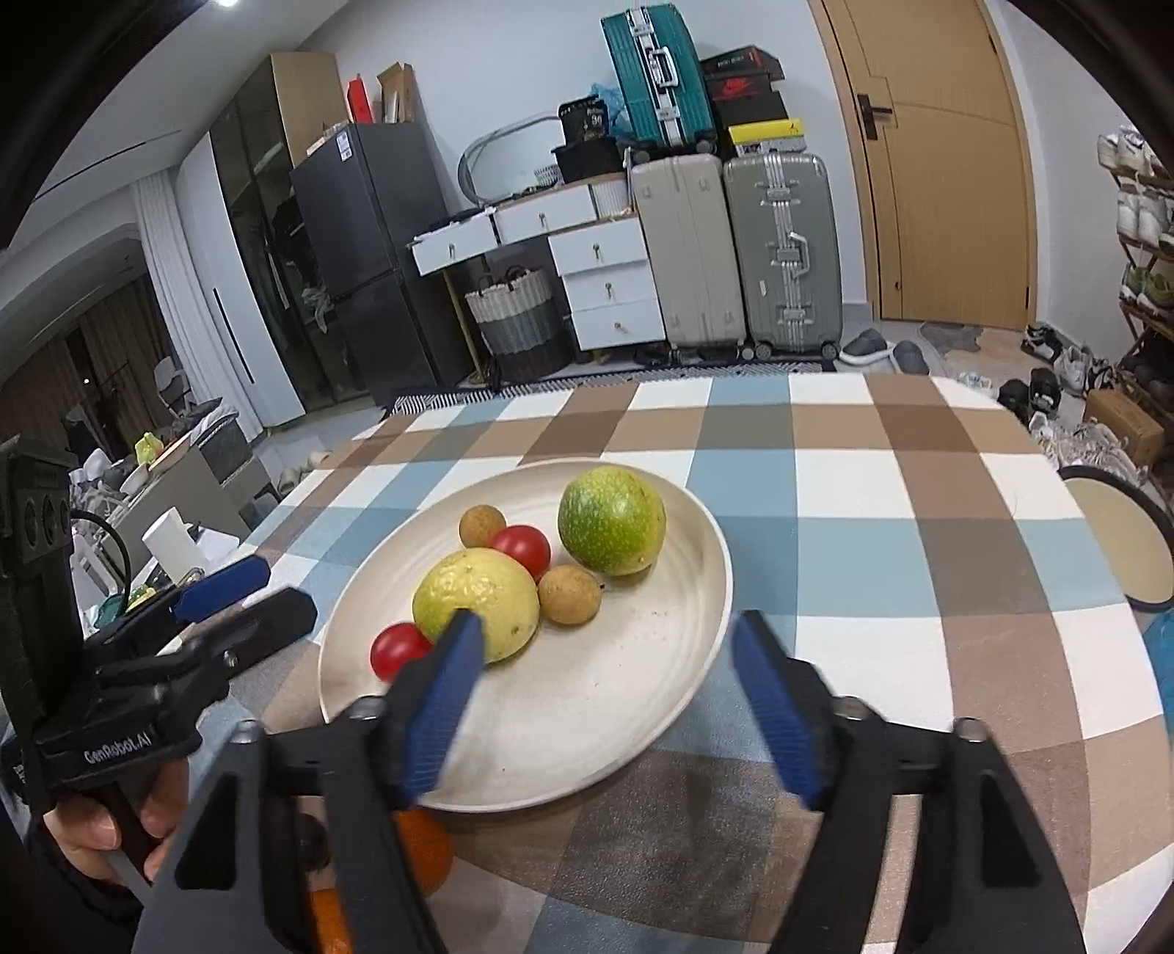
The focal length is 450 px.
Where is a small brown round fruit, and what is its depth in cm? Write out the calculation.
Pixel: (569, 591)
Opposite edges: (538, 595), (601, 595)
Apparent span = 601 - 538 = 63 px
Physical span ~ 2.7 cm
Distance = focal length * physical span / apparent span = 450 * 2.7 / 63 = 19.3 cm
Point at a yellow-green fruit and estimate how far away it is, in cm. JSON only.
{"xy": [491, 584], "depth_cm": 17.8}
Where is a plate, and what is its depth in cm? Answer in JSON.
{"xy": [569, 710], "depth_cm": 17.0}
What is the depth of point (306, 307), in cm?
203.7
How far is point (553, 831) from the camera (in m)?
0.13
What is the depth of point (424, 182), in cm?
164.3
